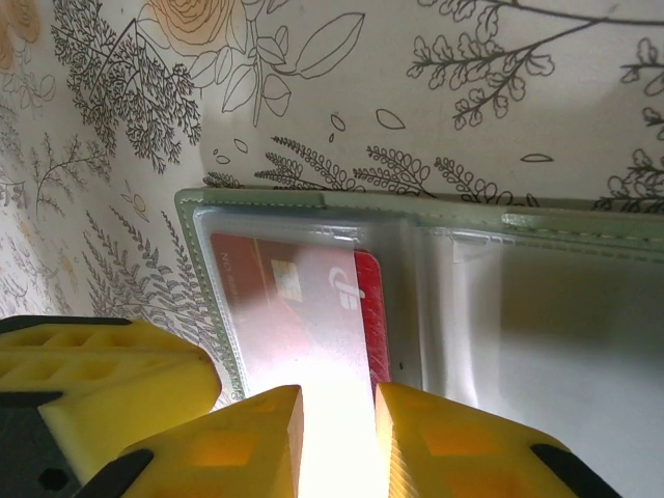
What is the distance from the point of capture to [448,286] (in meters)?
0.08

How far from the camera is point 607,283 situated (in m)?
0.07

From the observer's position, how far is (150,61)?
123 mm

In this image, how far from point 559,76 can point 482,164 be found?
0.02 metres

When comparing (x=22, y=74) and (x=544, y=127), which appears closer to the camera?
(x=544, y=127)

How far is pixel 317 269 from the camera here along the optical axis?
9.4 cm

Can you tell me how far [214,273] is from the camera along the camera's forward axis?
0.12 m

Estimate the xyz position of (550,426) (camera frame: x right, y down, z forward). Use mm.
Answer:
(43, 36, 80)

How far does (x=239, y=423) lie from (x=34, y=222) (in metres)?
0.26

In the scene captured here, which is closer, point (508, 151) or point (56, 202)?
point (508, 151)

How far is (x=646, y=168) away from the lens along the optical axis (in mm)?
61

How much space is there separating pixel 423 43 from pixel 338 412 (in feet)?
0.31

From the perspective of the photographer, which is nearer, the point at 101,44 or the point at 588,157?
the point at 588,157

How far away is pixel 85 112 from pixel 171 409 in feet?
0.41

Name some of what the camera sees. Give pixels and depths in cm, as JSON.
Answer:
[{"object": "sleeved red credit card", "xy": [281, 292], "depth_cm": 10.6}, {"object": "card holder", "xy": [415, 202], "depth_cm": 8.6}]

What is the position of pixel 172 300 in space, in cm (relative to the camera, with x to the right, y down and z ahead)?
(-7.1, 2.3, 17.8)

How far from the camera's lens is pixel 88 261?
0.22 m

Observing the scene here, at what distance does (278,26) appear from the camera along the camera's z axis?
0.09 metres
